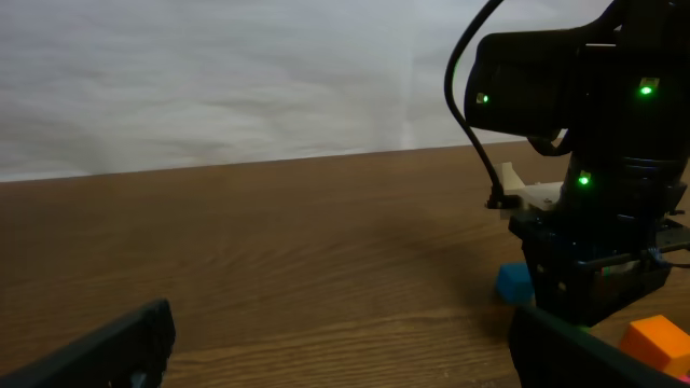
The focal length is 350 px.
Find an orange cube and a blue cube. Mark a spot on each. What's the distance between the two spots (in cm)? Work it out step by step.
Orange cube: at (654, 341), depth ~ 23.4 cm
Blue cube: at (513, 281), depth ~ 32.8 cm
Offset across the image ~ 5.0 cm
Depth offset = 32.8 - 23.4 = 9.4 cm
Distance = sqrt(offset across the image**2 + depth offset**2) = sqrt(5.0**2 + 9.4**2) = 10.6 cm
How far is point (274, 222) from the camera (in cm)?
46.4
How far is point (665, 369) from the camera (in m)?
0.23
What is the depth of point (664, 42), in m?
0.17
